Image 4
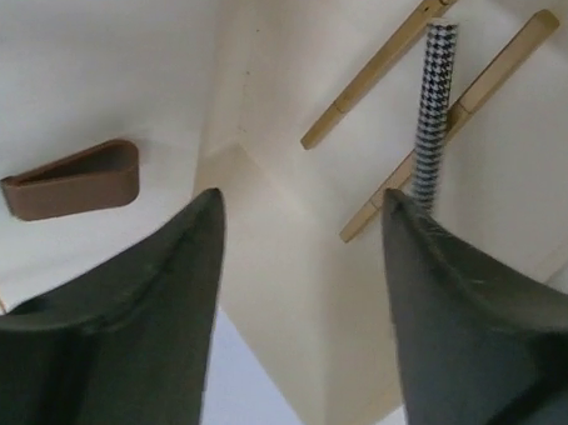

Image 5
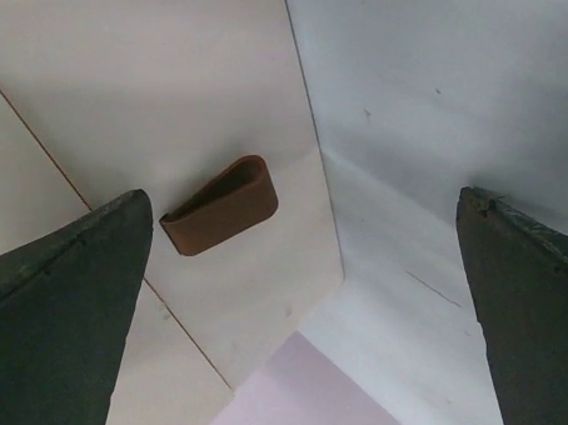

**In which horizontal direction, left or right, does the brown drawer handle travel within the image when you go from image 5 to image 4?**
left

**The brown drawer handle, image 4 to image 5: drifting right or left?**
right

